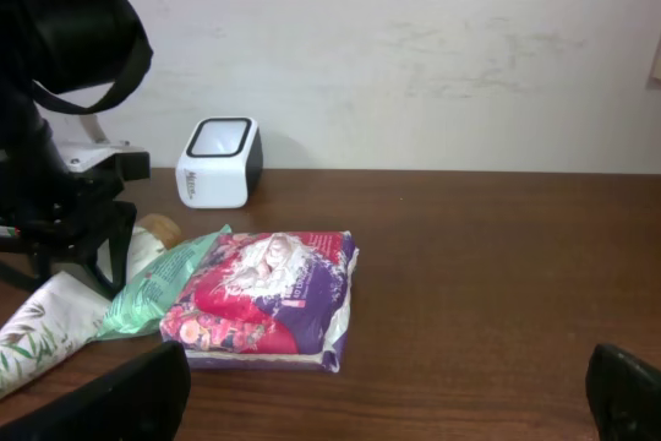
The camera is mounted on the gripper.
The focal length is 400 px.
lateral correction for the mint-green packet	Left 7 in
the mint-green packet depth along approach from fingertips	7 in
